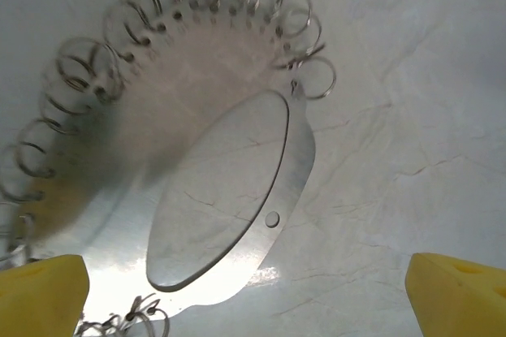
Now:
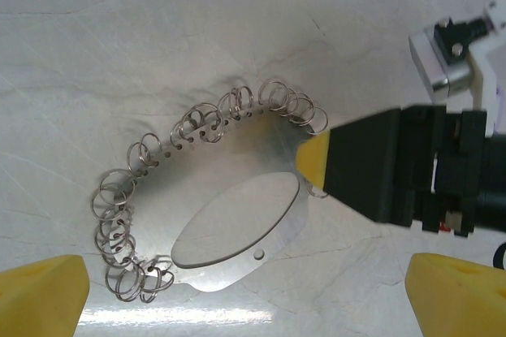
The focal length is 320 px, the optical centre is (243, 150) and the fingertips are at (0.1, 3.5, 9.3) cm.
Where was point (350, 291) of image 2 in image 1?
[357, 189]
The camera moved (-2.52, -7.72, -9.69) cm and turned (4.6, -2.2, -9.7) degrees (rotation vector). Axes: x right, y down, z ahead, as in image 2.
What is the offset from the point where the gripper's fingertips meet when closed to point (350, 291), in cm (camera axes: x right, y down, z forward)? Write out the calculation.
Same point in image 1: (357, 189)
Lens distortion: small
Corrected for the turn = (357, 189) rotated by (-4.6, 2.2, 9.7) degrees = (362, 236)
Disparity in y = 236 - 291 = -55 px
Pixels from centre = 236 - 150 = 86 px
Depth = (focal length × move down - pixels from centre × move ahead) / disparity = (320 × (-7.72) - 86 × (-9.69)) / (-55) = (-2470.4 - (-833.34)) / (-55) = -1637.06 / (-55) = 29.8 cm
Right of the camera ≈ 10.0 cm
Down from the camera ≈ 13.3 cm
From the fingertips = (right, down, depth) - fingertips = (10.0, 13.3, 29.8) - (0.1, 3.5, 9.3) = (9.9, 9.8, 20.5) cm
If I closed now, would that point be between the fingertips? no
